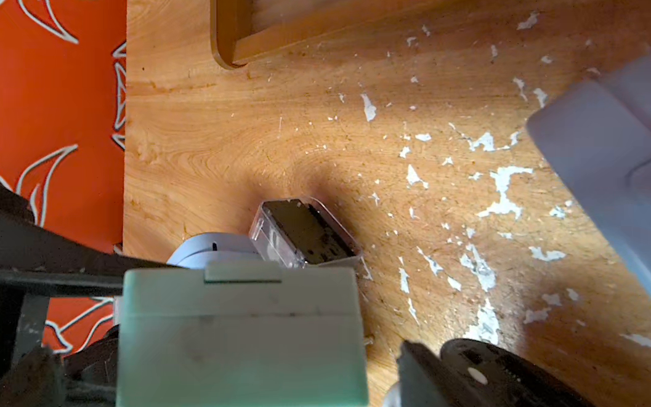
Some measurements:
So how far away from us is the spot at pixel (606, 320) in this picture? Use millimeters. Digits only.
Answer: 228
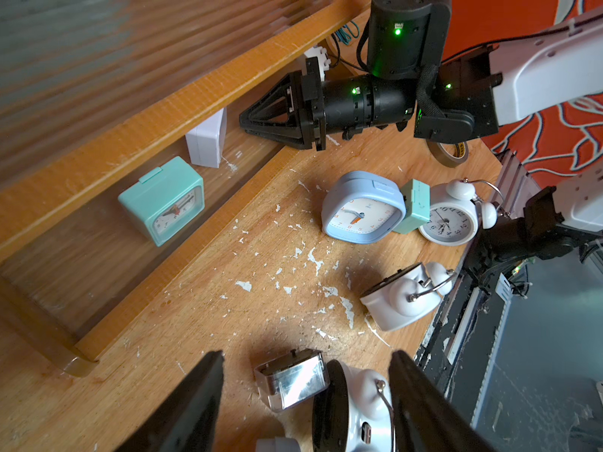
So how far away from us is the spot at pixel (260, 393) in this picture? Use millimeters. Digits only.
Answer: 251
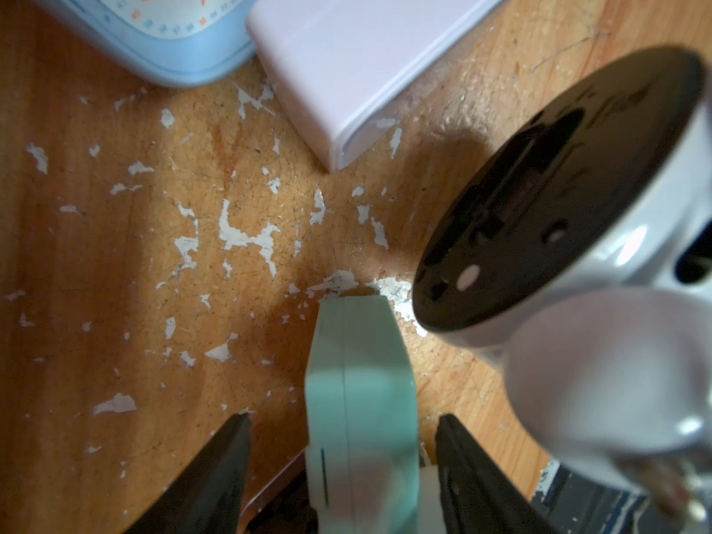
So how far away from us is the spot at pixel (83, 349) in this picture? Use millimeters. Digits only.
Answer: 122
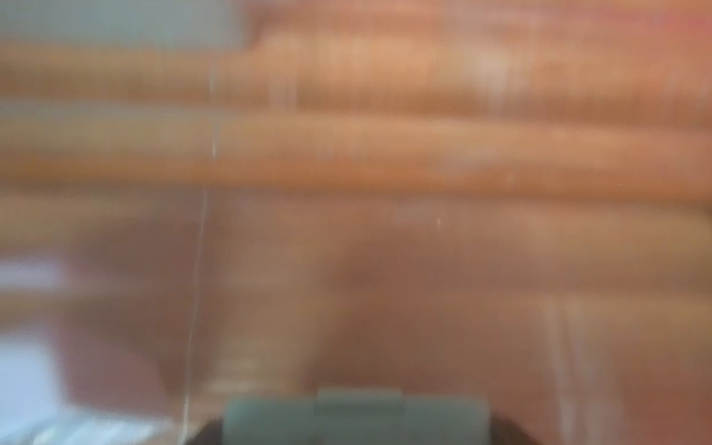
So how far away from us is the spot at pixel (555, 330) in this picture? Use millimeters. Digits only.
Answer: 177
